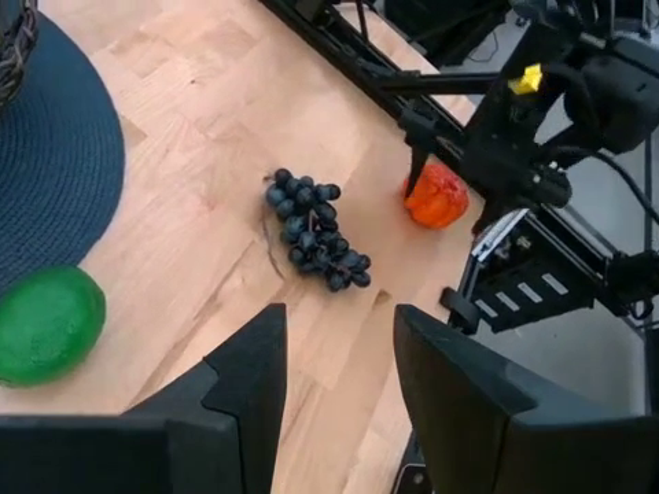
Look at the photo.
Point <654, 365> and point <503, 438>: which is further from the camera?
point <654, 365>
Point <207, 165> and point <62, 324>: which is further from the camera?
point <207, 165>
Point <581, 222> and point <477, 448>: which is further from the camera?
point <581, 222>
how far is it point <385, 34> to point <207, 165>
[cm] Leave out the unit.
41.3
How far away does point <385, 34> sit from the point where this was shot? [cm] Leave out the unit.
69.5
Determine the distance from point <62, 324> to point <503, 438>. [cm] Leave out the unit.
27.4
